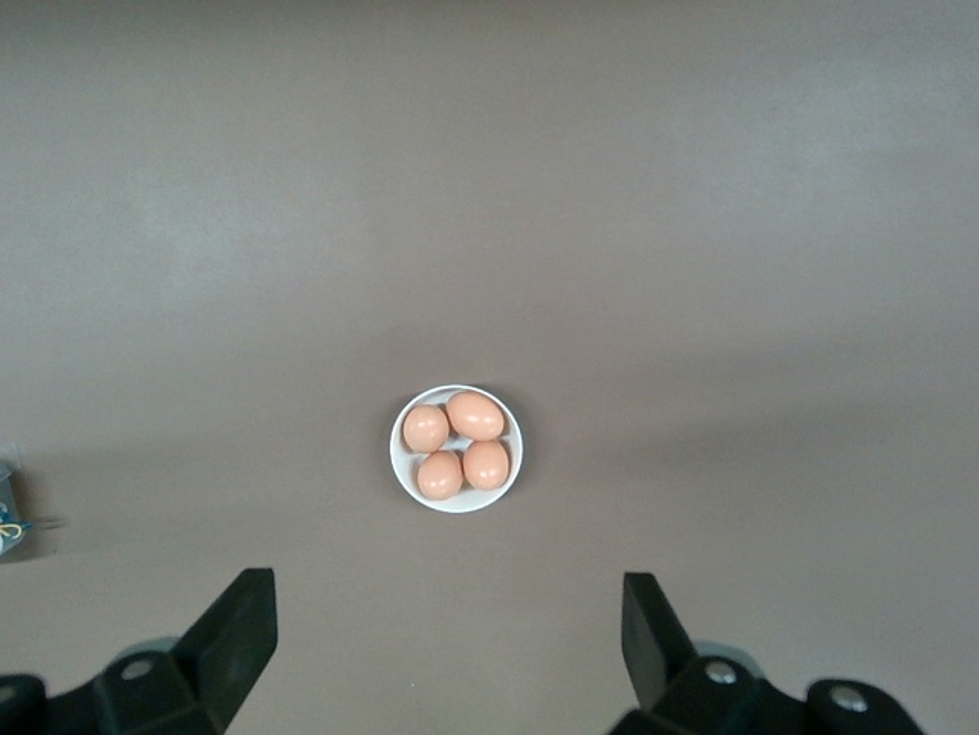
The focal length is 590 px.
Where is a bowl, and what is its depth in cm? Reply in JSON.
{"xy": [406, 460], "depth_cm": 54.5}
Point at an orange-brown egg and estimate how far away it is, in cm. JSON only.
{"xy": [439, 473], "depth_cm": 52.5}
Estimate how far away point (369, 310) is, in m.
0.557
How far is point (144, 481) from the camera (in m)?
0.581
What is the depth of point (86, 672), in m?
0.612
